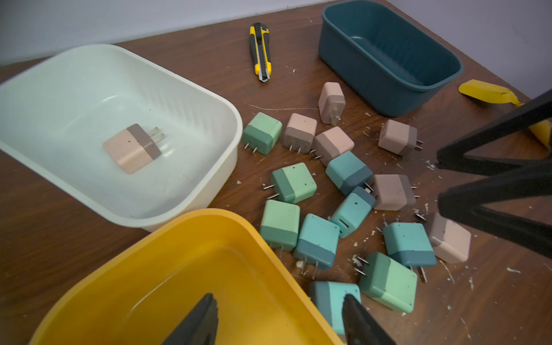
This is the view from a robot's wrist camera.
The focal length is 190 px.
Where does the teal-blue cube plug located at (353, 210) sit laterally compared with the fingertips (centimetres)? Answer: right 8.5 centimetres
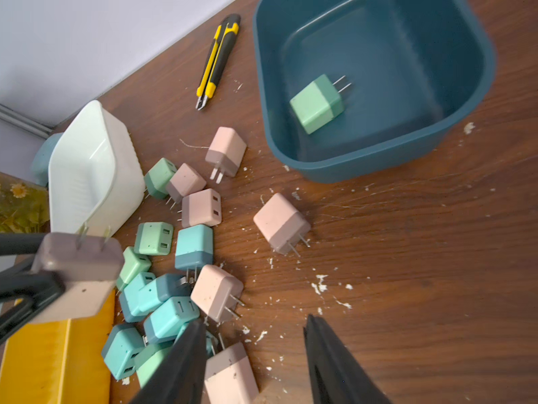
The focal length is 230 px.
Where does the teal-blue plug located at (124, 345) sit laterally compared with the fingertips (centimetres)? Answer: left 15.8 centimetres
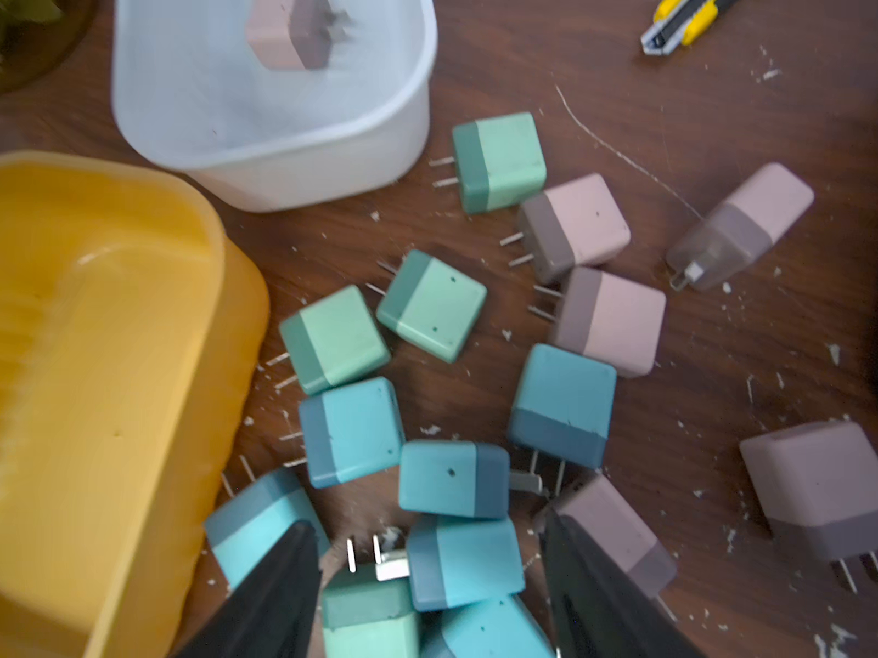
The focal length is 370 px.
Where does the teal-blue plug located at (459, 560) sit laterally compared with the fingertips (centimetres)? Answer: right 1.7 centimetres
